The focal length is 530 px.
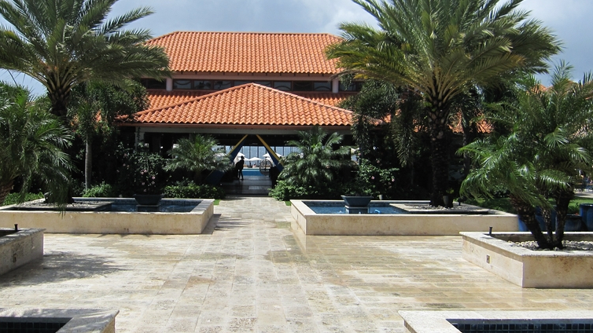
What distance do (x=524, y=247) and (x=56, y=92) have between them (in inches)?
515

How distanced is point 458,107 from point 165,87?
49.1 feet

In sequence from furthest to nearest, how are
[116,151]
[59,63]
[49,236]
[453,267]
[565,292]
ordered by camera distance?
[116,151] → [59,63] → [49,236] → [453,267] → [565,292]

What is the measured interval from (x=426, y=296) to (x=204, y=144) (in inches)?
569

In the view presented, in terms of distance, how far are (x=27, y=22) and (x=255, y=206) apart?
926cm

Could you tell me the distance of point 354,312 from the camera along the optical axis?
6323 millimetres

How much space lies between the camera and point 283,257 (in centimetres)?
973

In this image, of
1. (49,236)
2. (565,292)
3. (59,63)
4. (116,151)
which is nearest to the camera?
(565,292)

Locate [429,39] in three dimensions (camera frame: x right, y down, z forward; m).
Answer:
(3.35, -3.22, 13.76)

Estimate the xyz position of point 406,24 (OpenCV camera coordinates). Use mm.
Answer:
(3041, -3952, 15068)

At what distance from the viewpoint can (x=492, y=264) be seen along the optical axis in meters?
8.78

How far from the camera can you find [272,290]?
727cm

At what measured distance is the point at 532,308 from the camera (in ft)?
22.1

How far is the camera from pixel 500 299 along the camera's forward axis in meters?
7.15

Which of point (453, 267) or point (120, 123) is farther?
point (120, 123)

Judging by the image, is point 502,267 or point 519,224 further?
point 519,224

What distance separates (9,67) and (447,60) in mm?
12200

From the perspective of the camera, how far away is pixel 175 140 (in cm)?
2352

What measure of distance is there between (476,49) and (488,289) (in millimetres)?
8079

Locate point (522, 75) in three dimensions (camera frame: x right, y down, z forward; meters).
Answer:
(3.94, -1.60, 9.58)

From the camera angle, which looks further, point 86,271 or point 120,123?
point 120,123

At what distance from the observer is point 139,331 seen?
546 centimetres

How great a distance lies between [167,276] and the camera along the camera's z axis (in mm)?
7995
